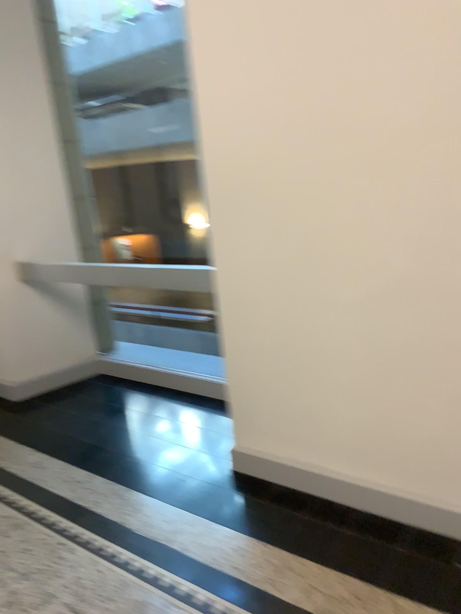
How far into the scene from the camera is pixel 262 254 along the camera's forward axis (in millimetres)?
2111

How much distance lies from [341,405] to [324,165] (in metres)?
0.95

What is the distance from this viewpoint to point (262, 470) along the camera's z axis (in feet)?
7.82

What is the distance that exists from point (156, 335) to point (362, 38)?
115 inches

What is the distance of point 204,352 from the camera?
391cm

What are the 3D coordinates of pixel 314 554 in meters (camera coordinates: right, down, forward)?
(0.31, 0.93, 1.91)

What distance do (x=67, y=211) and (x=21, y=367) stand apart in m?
1.16

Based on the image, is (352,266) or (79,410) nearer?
(352,266)

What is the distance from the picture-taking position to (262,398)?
2.31m

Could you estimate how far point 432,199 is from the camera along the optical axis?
1.66 m

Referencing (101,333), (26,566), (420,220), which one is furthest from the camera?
(101,333)

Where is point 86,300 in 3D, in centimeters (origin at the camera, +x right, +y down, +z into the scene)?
(-109, -4, 384)

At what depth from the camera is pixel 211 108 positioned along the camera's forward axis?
2.05 meters

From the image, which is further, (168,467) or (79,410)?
(79,410)

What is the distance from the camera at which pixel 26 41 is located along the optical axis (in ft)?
11.0

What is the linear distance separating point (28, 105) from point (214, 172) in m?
1.97

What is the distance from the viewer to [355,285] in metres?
1.90

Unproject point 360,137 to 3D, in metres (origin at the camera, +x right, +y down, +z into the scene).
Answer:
(0.44, -0.58, 1.75)

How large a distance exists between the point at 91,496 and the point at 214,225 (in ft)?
4.59

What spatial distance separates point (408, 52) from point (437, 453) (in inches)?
54.4

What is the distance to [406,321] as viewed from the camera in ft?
5.97

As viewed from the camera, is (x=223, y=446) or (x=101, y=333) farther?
(x=101, y=333)

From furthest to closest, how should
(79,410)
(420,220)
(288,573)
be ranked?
(79,410), (288,573), (420,220)
